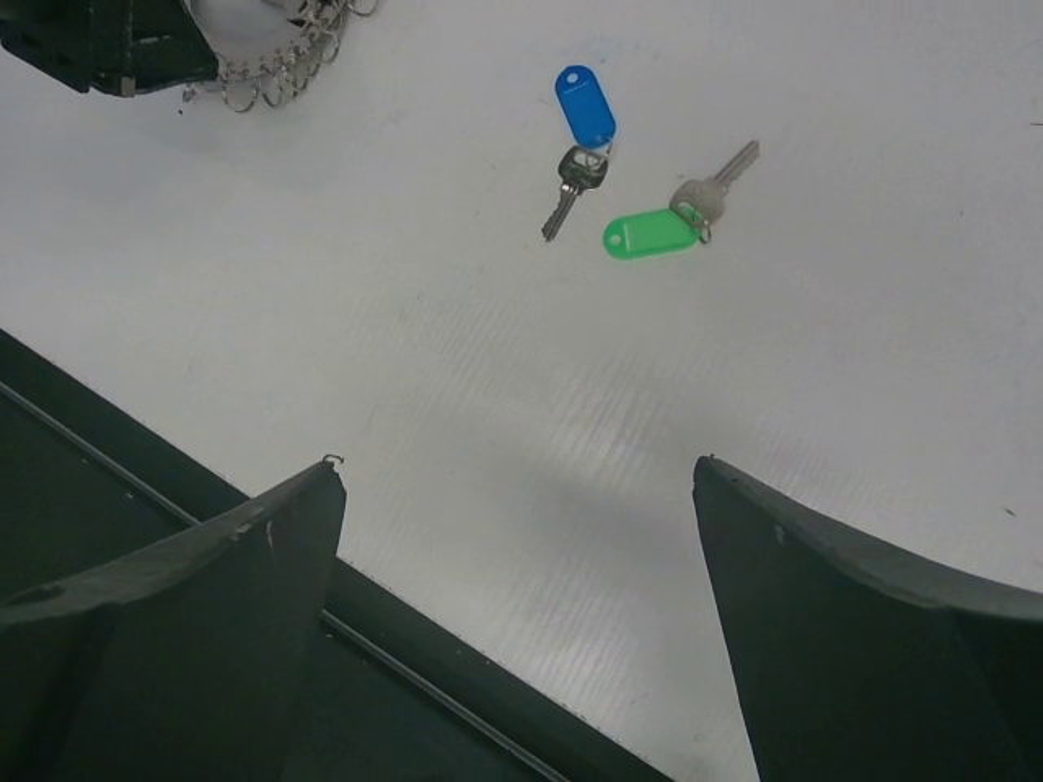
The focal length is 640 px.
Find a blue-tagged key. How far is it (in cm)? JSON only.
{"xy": [577, 88], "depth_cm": 33.3}
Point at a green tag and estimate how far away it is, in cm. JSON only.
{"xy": [657, 232], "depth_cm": 31.7}
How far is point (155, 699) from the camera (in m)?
0.07
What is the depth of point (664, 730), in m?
0.30
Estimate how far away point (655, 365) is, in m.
0.31
